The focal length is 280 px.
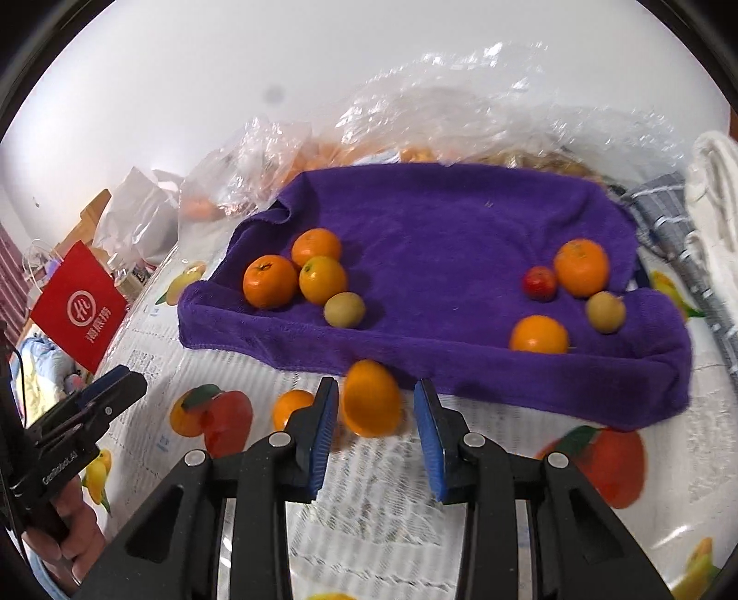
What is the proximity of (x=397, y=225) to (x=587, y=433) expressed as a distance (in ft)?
0.715

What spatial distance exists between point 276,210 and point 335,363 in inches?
6.95

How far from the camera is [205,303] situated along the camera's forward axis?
0.187m

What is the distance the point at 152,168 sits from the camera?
1.491 ft

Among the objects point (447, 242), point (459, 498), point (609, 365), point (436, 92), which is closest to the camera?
point (459, 498)

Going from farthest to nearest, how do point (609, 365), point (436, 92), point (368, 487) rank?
point (436, 92), point (368, 487), point (609, 365)

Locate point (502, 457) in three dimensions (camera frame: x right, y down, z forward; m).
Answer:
(0.035, 0.039, 0.065)

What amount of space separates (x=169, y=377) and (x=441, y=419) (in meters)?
0.229

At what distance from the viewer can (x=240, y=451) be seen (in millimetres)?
149

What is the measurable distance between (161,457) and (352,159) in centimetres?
34.5

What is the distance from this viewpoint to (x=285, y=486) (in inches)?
2.43

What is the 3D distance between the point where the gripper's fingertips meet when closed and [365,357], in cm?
2.2

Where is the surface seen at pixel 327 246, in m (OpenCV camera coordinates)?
(-0.036, -0.051, 0.209)

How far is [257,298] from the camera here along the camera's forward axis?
19.1 centimetres

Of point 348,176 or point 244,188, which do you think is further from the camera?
point 244,188

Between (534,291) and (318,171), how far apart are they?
252mm

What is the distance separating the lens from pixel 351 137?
28.3 cm

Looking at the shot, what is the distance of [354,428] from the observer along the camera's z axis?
13.1 centimetres

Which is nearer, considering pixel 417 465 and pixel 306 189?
pixel 417 465

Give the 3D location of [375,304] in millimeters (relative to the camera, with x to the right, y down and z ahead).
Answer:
(1, -6, 194)

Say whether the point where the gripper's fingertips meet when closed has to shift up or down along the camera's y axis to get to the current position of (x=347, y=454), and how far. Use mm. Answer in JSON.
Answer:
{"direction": "down", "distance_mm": 40}

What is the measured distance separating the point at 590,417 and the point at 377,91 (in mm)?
391

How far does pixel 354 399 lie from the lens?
5.06 inches

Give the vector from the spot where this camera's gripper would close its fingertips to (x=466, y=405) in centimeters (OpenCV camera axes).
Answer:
(4.9, 1.3, 1.4)

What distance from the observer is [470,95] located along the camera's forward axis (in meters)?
0.247

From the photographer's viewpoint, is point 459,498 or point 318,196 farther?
point 318,196

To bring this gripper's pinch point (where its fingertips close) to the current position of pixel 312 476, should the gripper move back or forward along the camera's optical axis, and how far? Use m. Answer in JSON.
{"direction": "back", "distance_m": 0.065}
